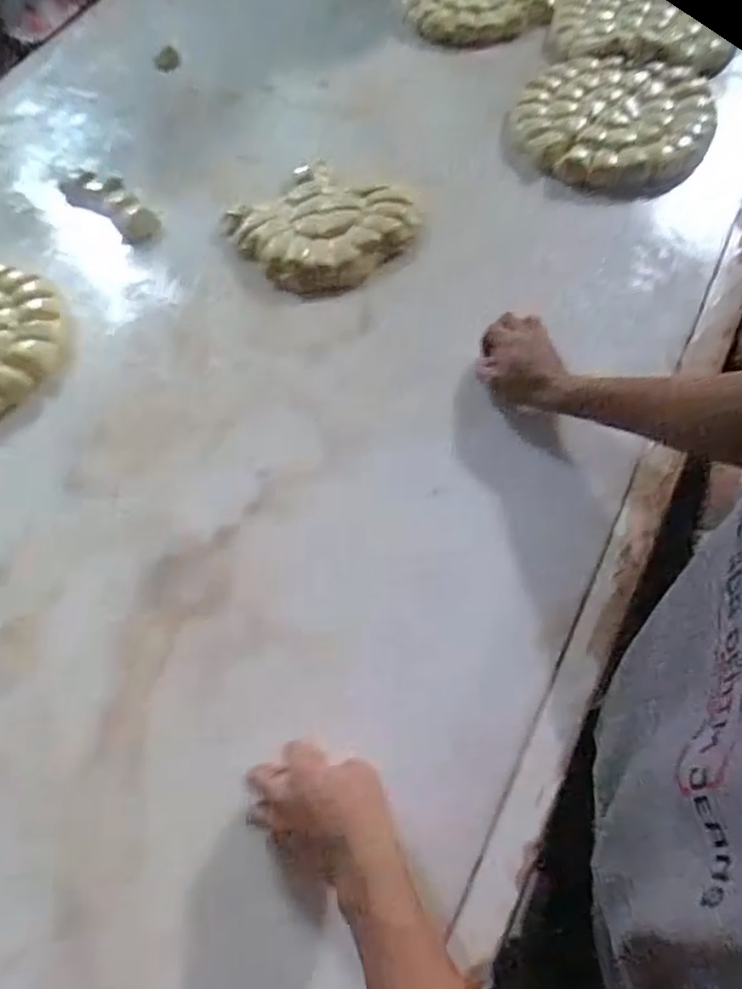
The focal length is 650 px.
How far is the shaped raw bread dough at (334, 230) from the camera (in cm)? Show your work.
Opposite edges: (265, 277), (407, 192)
True size ≈ 21.8 cm
Size in the image = √((407 - 265)² + (277 - 192)²) = 165 px
Depth = focal length · true size / size in the image = 650 · 21.8 / 165 = 85.9 cm
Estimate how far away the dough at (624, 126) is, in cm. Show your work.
Opposite edges: (506, 126), (717, 126)
True size ≈ 30.0 cm
Size in the image = 717 - 506 = 211 px
Depth = focal length · true size / size in the image = 650 · 30.0 / 211 = 92.4 cm
